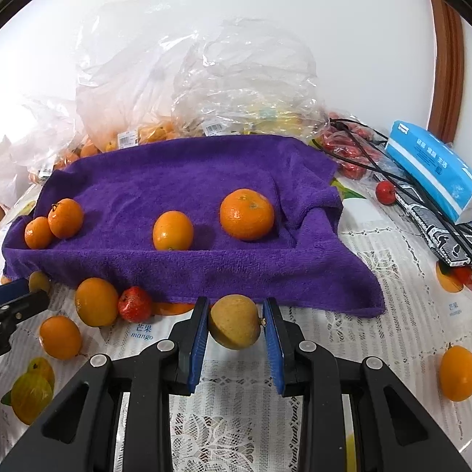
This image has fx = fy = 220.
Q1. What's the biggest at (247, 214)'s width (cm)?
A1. 4.2 centimetres

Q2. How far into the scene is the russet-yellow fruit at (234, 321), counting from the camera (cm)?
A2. 10.2 centimetres

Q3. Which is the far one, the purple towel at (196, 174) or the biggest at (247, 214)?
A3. The purple towel

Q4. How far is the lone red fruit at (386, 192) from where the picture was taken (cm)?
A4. 20.6 centimetres

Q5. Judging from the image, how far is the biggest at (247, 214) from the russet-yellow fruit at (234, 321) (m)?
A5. 0.083 metres

